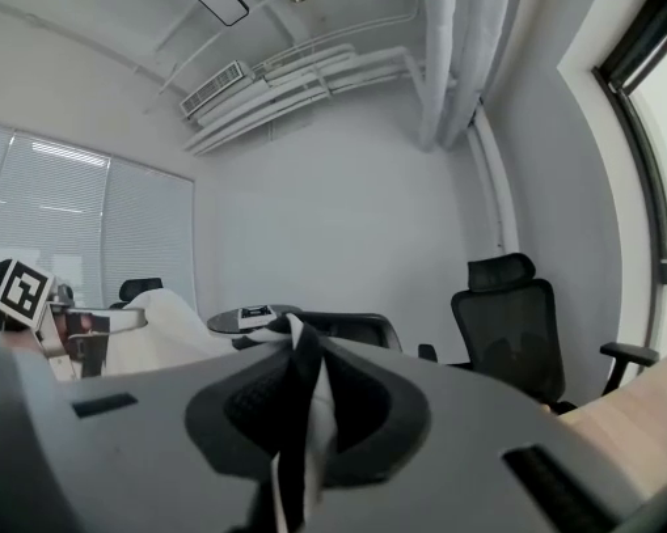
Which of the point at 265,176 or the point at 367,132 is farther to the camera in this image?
the point at 265,176

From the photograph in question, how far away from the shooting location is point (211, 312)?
2.381m

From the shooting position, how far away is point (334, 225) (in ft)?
6.259

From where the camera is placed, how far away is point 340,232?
6.223ft

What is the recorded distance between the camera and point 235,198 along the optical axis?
2.296 meters

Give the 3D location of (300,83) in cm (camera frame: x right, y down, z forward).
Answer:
(-27.1, -174.8, 140.2)

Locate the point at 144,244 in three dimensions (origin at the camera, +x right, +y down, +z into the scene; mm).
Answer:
(-2086, -184, 1625)

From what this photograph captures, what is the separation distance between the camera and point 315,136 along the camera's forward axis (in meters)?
1.924

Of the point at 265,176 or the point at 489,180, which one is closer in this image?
the point at 489,180

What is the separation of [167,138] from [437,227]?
3.375 meters

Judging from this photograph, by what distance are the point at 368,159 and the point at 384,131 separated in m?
0.346

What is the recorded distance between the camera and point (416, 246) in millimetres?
1699

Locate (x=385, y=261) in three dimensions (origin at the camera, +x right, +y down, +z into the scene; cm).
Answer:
(47.4, -4.2, 178.6)

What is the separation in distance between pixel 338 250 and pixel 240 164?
181.8 cm

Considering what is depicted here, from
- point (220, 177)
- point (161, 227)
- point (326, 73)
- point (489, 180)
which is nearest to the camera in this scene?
point (489, 180)

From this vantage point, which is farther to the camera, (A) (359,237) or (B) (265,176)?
(B) (265,176)

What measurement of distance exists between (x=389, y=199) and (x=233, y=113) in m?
1.940

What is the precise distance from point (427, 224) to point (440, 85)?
1096mm

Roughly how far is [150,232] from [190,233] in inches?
21.63

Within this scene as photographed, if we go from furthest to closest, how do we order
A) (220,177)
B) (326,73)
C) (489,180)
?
(220,177), (326,73), (489,180)

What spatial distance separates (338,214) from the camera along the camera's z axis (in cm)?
189.0

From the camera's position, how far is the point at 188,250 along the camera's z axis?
214.9cm

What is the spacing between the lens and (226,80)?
1260 mm
